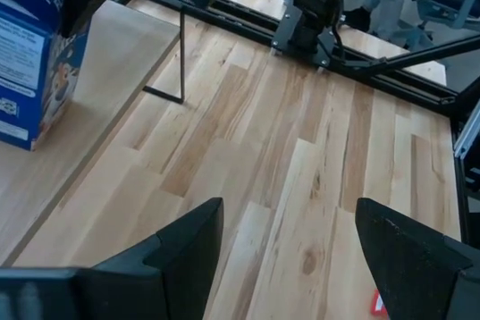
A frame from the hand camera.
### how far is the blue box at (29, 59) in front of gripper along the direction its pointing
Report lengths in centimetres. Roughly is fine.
10 centimetres

